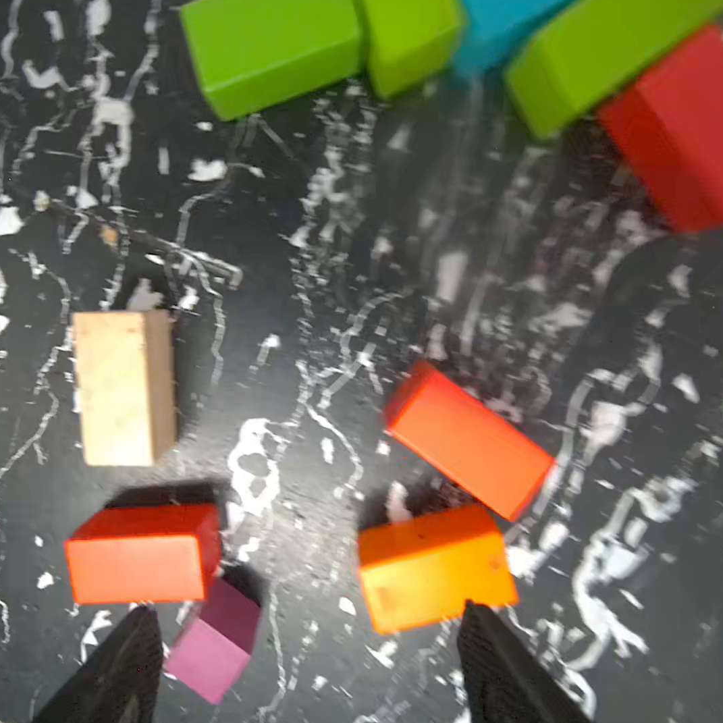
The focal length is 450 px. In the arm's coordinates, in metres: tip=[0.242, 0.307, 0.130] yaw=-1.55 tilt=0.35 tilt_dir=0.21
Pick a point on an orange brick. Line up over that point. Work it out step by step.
Orange brick: at (434, 568)
Going straight down, the gripper lands at: (335, 455)
Gap right in the image ≈ 0.041 m
Gap up in the image ≈ -0.034 m
Image right, in the arm's axes = (cos(yaw), sin(yaw)) = (cos(-1.55), sin(-1.55)) = (0.021, -1.000)
Image up, in the arm's axes = (-sin(yaw), cos(yaw)) = (1.000, 0.021)
Move = gap right × image right + gap up × image up = 0.041 × (0.021, -1.000) + (-0.034) × (1.000, 0.021) = (-0.033, -0.042) m
New position = tip + move = (0.242, 0.307) + (-0.033, -0.042) = (0.209, 0.265) m
Distance to move = √((-0.033)² + (-0.042)²) = 0.053 m
Already lined up (within 0.02 m)? 0.053 ≥ 0.02, so no
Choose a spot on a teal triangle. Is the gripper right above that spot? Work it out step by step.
Teal triangle: at (504, 9)
Going straight down, the gripper lands at: (335, 455)
Gap right in the image ≈ 0.057 m
Gap up in the image ≈ 0.157 m
Image right, in the arm's axes = (cos(yaw), sin(yaw)) = (cos(-1.55), sin(-1.55)) = (0.021, -1.000)
Image up, in the arm's axes = (-sin(yaw), cos(yaw)) = (1.000, 0.021)
Move = gap right × image right + gap up × image up = 0.057 × (0.021, -1.000) + 0.157 × (1.000, 0.021) = (0.158, -0.054) m
New position = tip + move = (0.242, 0.307) + (0.158, -0.054) = (0.400, 0.253) m
Distance to move = √(0.158² + (-0.054)²) = 0.167 m
Lined up (within 0.02 m)? 0.167 ≥ 0.02, so no
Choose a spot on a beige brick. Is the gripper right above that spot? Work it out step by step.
Beige brick: at (123, 387)
Going straight down, the gripper lands at: (335, 455)
Gap right in the image ≈ -0.083 m
Gap up in the image ≈ 0.034 m
Image right, in the arm's axes = (cos(yaw), sin(yaw)) = (cos(-1.55), sin(-1.55)) = (0.021, -1.000)
Image up, in the arm's axes = (-sin(yaw), cos(yaw)) = (1.000, 0.021)
Move = gap right × image right + gap up × image up = -0.083 × (0.021, -1.000) + 0.034 × (1.000, 0.021) = (0.032, 0.084) m
New position = tip + move = (0.242, 0.307) + (0.032, 0.084) = (0.274, 0.391) m
Distance to move = √(0.032² + 0.084²) = 0.090 m
Lined up (within 0.02 m)? 0.090 ≥ 0.02, so no
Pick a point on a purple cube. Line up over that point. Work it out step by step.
Purple cube: at (212, 638)
Going straight down, the gripper lands at: (335, 455)
Gap right in the image ≈ -0.050 m
Gap up in the image ≈ -0.068 m
Image right, in the arm's axes = (cos(yaw), sin(yaw)) = (cos(-1.55), sin(-1.55)) = (0.021, -1.000)
Image up, in the arm's axes = (-sin(yaw), cos(yaw)) = (1.000, 0.021)
Move = gap right × image right + gap up × image up = -0.050 × (0.021, -1.000) + (-0.068) × (1.000, 0.021) = (-0.069, 0.049) m
New position = tip + move = (0.242, 0.307) + (-0.069, 0.049) = (0.173, 0.356) m
Distance to move = √((-0.069)² + 0.049²) = 0.085 m
Already lined up (within 0.02 m)? 0.085 ≥ 0.02, so no
